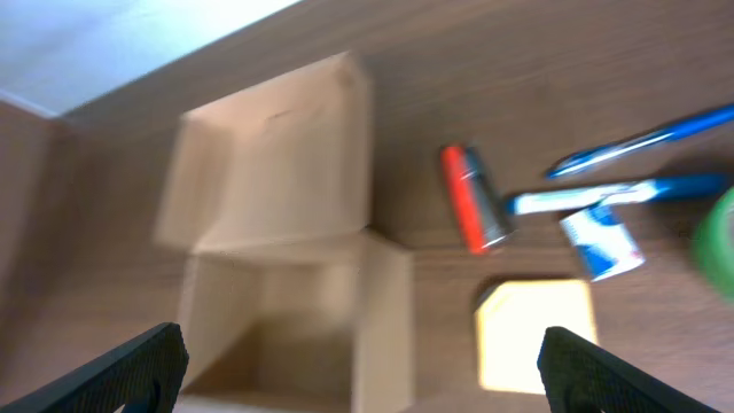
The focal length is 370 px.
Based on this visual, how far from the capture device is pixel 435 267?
1.144 ft

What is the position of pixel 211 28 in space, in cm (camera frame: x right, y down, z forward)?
(-25.4, -29.6, 61.7)

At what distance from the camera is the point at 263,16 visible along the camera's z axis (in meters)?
0.594

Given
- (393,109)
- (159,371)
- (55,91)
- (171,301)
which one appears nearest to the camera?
(159,371)

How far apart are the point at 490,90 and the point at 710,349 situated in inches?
10.55

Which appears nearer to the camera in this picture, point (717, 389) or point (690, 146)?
point (717, 389)

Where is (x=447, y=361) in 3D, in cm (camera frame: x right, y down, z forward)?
(7.3, 13.5, 32.0)

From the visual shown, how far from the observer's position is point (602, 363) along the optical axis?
7.2 centimetres

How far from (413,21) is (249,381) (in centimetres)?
45.4

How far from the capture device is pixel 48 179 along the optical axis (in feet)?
2.644

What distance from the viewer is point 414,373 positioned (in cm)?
33.0

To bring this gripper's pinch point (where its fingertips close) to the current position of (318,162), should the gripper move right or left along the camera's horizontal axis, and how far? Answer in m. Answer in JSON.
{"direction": "left", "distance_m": 0.039}

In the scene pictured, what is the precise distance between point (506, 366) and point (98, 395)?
28.9 cm

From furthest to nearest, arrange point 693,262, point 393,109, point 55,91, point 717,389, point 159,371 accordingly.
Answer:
point 55,91
point 393,109
point 693,262
point 717,389
point 159,371

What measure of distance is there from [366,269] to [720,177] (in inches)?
10.24

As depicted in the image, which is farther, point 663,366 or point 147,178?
point 147,178

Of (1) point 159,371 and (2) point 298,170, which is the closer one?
(1) point 159,371

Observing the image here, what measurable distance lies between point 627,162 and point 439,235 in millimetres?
165

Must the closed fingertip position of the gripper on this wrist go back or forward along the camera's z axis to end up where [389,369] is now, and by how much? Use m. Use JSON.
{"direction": "forward", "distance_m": 0.196}

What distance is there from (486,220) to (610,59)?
0.182 meters

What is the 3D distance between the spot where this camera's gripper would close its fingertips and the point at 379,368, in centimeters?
19.9

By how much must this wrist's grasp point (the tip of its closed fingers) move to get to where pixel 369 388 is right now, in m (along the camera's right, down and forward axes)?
(0.004, 0.092, 0.163)

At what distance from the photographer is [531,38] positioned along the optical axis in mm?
368

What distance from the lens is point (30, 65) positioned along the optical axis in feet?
2.363

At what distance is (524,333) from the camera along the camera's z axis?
0.288 meters

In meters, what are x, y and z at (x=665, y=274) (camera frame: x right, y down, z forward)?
(0.219, 0.050, 0.267)

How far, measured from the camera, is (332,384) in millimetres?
363
